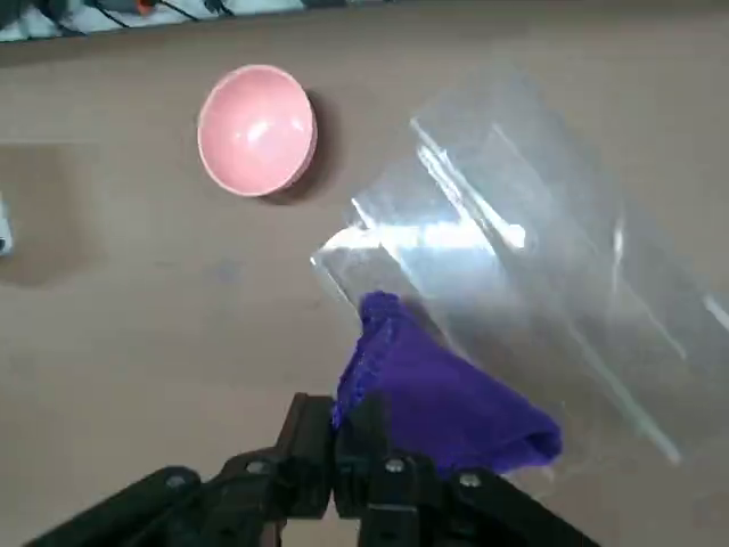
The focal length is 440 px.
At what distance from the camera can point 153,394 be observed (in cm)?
56.5

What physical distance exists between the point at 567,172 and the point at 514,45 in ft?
0.45

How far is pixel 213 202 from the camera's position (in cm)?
53.3

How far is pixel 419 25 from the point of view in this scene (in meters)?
0.46

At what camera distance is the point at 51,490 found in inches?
24.35

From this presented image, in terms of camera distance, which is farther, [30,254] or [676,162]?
[30,254]

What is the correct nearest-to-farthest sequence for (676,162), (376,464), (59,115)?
(376,464)
(676,162)
(59,115)

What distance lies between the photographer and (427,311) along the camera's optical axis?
1.516 feet

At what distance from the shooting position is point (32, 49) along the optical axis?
60.9 cm

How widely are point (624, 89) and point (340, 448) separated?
0.44 m

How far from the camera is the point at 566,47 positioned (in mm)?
418

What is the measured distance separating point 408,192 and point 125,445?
493 millimetres

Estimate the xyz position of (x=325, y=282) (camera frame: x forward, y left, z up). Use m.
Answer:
(0.494, 0.048, -0.004)

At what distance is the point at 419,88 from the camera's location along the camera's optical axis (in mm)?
459

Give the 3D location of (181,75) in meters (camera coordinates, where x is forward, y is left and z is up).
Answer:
(0.541, 0.231, 0.251)

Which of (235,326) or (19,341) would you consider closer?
(235,326)

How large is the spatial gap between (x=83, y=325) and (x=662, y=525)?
70.7 centimetres

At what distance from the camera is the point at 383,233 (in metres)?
0.47

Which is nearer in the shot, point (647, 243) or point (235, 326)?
point (647, 243)

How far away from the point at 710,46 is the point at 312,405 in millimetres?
473

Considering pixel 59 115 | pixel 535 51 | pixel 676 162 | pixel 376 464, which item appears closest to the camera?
pixel 376 464

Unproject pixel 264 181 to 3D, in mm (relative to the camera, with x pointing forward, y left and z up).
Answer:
(489, 115, 107)

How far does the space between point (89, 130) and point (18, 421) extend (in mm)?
430
